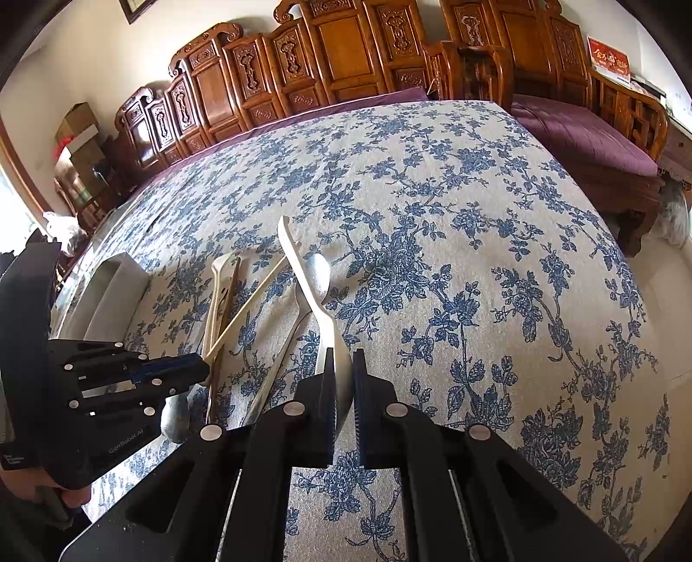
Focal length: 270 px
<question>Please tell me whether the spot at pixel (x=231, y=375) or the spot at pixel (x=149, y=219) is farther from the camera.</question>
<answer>the spot at pixel (x=149, y=219)</answer>
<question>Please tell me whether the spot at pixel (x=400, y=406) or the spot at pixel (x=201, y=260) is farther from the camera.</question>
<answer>the spot at pixel (x=201, y=260)</answer>
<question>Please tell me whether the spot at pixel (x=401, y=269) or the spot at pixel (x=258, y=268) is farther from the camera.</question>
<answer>the spot at pixel (x=258, y=268)</answer>
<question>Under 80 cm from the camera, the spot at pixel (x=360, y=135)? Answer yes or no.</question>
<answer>yes</answer>
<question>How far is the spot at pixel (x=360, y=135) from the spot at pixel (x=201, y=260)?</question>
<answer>30.4 cm</answer>
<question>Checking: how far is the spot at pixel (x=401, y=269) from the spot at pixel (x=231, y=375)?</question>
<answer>15.3 cm</answer>
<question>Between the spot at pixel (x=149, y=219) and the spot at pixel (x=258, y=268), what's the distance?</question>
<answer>43.4 cm</answer>
